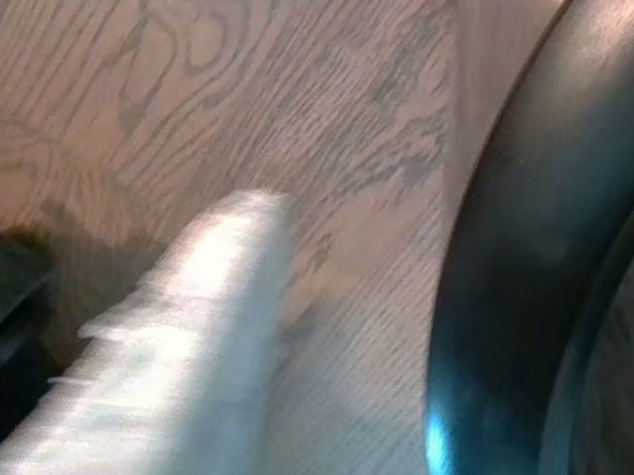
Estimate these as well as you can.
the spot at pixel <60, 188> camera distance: 50.7 centimeters.
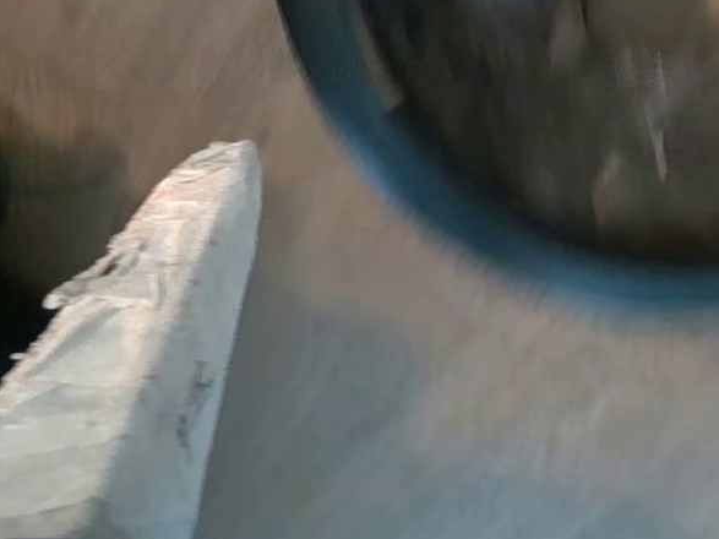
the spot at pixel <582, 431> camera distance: 66.2 centimeters.
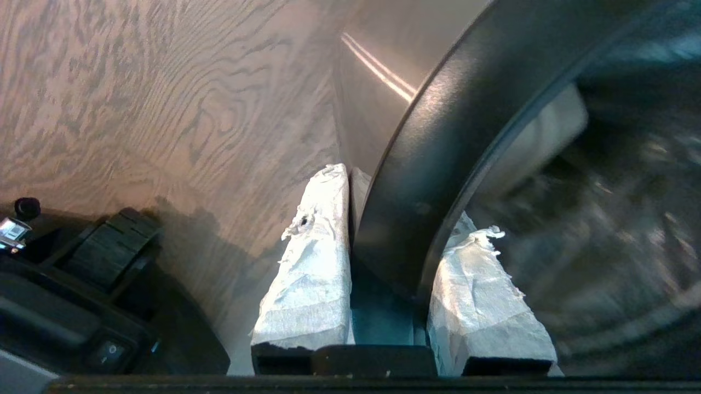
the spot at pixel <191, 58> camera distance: 44.4 centimeters.
